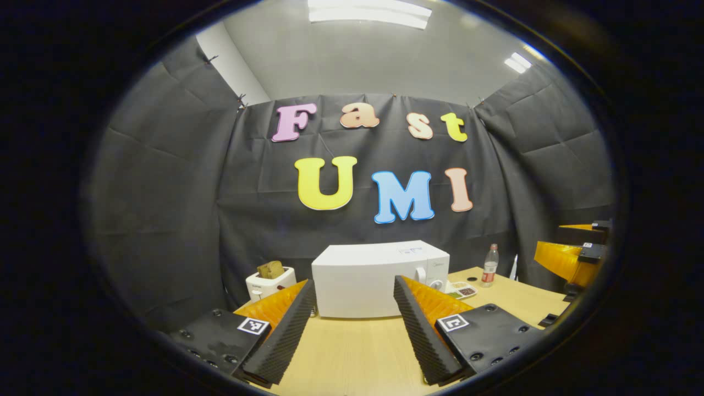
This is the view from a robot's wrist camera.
Question: Say the depth of the spot at [333, 105].
1. 94.0 in
2. 43.2 in
Answer: 2

Question: Depth of the spot at [456, 243] from the viewer?
1. 37.1 in
2. 66.9 in
3. 120.4 in
Answer: 1

Question: Compute the depth of the spot at [282, 219] in camera coordinates.
1. 94.2 in
2. 35.8 in
3. 58.1 in
4. 22.0 in
Answer: 2

Question: what is distance between the spot at [478, 298] and the spot at [389, 100]
1. 118.1 in
2. 240.2 in
3. 58.0 in
Answer: 3

Question: Measure how far the spot at [456, 243] and the spot at [345, 152] are from each other.
1. 9.5 in
2. 18.7 in
3. 73.5 in
4. 37.1 in
Answer: 4

